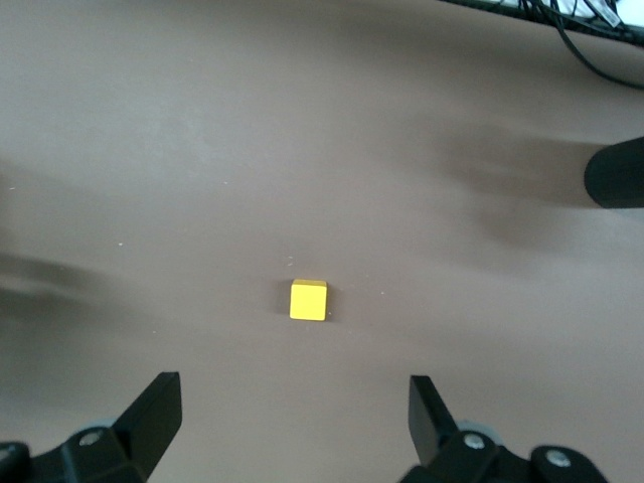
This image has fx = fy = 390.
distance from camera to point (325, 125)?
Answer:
approximately 23.0 inches
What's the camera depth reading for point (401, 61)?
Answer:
approximately 22.7 inches
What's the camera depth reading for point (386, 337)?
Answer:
approximately 24.0 inches
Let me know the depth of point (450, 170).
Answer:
approximately 23.1 inches
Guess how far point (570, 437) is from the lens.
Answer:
approximately 24.1 inches
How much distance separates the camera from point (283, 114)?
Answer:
approximately 23.0 inches
